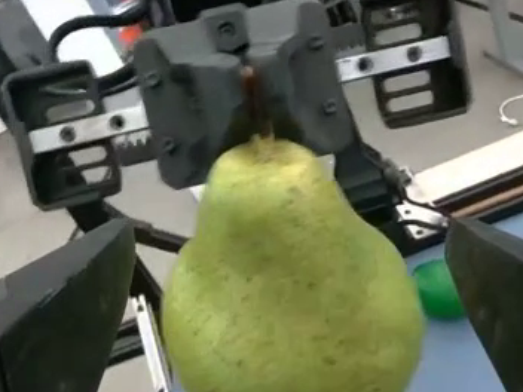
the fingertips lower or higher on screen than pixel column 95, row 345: higher
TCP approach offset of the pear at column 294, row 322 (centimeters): 0.6
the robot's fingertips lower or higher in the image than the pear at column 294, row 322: higher
